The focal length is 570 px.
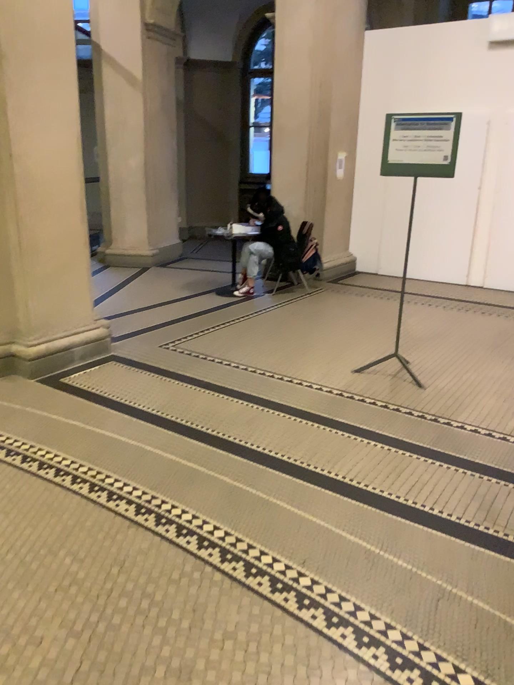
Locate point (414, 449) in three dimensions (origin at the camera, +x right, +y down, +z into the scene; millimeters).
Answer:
(876, 632, 3131)

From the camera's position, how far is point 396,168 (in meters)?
3.86

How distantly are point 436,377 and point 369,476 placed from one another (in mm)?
1576

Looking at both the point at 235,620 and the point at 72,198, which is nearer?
the point at 235,620

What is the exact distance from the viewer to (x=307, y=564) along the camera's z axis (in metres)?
2.21

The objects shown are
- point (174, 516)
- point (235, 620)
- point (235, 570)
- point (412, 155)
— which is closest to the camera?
point (235, 620)

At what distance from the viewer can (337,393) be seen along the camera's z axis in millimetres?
3854

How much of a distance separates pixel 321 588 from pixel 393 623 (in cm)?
28

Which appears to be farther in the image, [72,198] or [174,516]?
[72,198]

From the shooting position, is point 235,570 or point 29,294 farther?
point 29,294

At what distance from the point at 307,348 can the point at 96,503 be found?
253cm

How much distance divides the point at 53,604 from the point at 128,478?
0.83m

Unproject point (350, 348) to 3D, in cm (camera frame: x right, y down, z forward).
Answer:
(79, 11, 476)

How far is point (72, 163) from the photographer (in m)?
4.04

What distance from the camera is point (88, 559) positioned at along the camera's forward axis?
2.22m

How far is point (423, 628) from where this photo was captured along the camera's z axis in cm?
192

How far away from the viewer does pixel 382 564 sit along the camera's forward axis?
2225mm

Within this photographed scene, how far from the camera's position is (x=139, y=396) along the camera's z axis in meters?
3.73

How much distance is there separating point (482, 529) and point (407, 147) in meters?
2.48

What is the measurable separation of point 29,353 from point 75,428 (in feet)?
3.52

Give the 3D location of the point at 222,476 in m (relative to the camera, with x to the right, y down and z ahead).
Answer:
(-0.17, 0.70, 2.83)

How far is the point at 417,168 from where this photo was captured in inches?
149

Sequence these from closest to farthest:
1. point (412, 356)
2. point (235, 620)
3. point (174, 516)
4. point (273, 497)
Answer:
point (235, 620) < point (174, 516) < point (273, 497) < point (412, 356)
